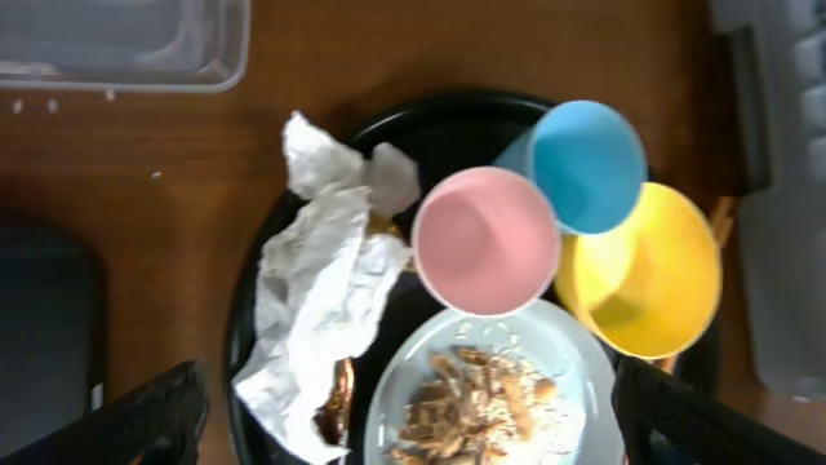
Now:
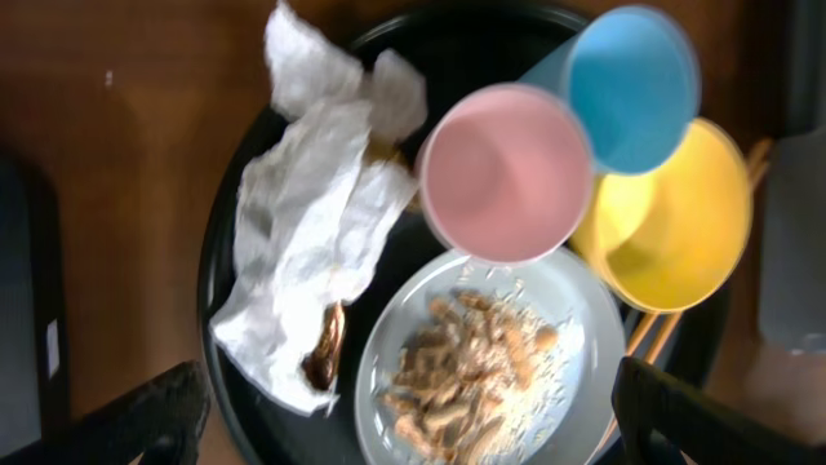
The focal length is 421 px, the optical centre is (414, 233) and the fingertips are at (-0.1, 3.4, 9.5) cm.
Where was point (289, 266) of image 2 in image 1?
[302, 326]
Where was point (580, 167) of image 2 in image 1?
[548, 230]
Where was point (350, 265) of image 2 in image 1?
[356, 324]
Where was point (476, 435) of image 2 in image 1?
out of view
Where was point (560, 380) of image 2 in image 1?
[562, 433]
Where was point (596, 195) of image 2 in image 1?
[571, 254]
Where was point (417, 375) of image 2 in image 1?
[421, 427]
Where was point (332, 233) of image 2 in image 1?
[339, 296]
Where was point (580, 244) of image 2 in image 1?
[565, 299]
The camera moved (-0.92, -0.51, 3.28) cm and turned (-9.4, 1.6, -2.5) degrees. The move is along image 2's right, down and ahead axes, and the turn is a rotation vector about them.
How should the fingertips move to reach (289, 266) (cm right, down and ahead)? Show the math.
Same point in image 1: (302, 326)
Lens distortion: small
Corrected for the turn = (302, 326) rotated by (9.4, -1.6, 2.5) degrees = (289, 251)
Parallax in y = 251 - 266 = -15 px
Pixels from centre = 251 - 233 = 18 px
Depth = (focal length × move down - pixels from centre × move ahead) / parallax = (421 × (-0.51) - 18 × 3.28) / (-15) = (-214.71 - 59.04) / (-15) = -273.75 / (-15) = 18.2 cm
Right of the camera = (x - centre x) × depth / focal length = (289 - 414) × 18.2 / 421 = -5.4 cm
Down from the camera = (y - centre y) × depth / focal length = (266 - 233) × 18.2 / 421 = 1.4 cm
Offset = (right, down, depth) - fingertips = (-5.4, 1.4, 18.2) - (-0.1, 3.4, 9.5) = (-5.3, -2.0, 8.7) cm
Would the fingertips close on that exact spot? no
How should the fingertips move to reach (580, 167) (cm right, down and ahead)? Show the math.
Same point in image 1: (548, 230)
Lens distortion: small
Corrected for the turn = (548, 230) rotated by (9.4, -1.6, 2.5) degrees = (538, 166)
Parallax in x = 538 - 580 = -42 px
Pixels from centre = 538 - 414 = 124 px
Depth = (focal length × move right - pixels from centre × move ahead) / parallax = (421 × (-0.92) - 124 × 3.28) / (-42) = (-387.32 - 406.72) / (-42) = -794.04 / (-42) = 18.9 cm
Right of the camera = (x - centre x) × depth / focal length = (580 - 414) × 18.9 / 421 = 7.5 cm
Down from the camera = (y - centre y) × depth / focal length = (167 - 233) × 18.9 / 421 = -3.0 cm
Offset = (right, down, depth) - fingertips = (7.5, -3.0, 18.9) - (-0.1, 3.4, 9.5) = (7.6, -6.4, 9.4) cm
Would the fingertips close on that exact spot? no
